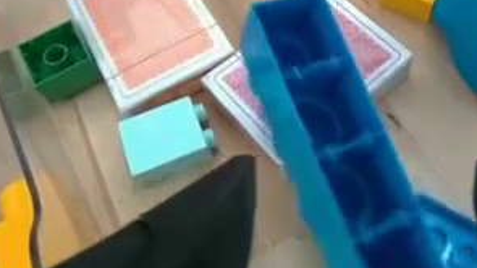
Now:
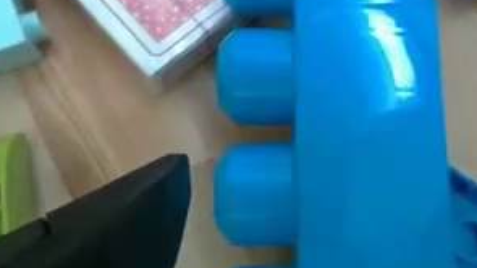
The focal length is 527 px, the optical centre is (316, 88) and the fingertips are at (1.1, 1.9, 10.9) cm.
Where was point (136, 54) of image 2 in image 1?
[272, 153]
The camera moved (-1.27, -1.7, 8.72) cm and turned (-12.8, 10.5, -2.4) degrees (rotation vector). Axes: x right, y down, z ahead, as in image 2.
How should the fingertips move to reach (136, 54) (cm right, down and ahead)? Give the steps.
Same point in image 1: (272, 153)
Lens distortion: small
Corrected for the turn = (272, 153) rotated by (12.8, -10.5, 2.4) degrees = (172, 31)
Parallax in x = 172 − 136 = 36 px
Pixels from centre = 172 − 316 = -144 px
Depth = (focal length × move right − pixels from centre × move ahead) / parallax = (527 × (-1.27) − (-144) × 8.72) / 36 = (-669.29 − (-1255.68)) / 36 = 586.39 / 36 = 16.3 cm
Right of the camera = (x − centre x) × depth / focal length = (136 − 316) × 16.3 / 527 = -5.6 cm
Down from the camera = (y − centre y) × depth / focal length = (54 − 88) × 16.3 / 527 = -1.1 cm
Offset = (right, down, depth) − fingertips = (-5.6, -1.1, 16.3) − (1.1, 1.9, 10.9) = (-6.7, -3.0, 5.4) cm
Would closing now pinch that exact spot? no
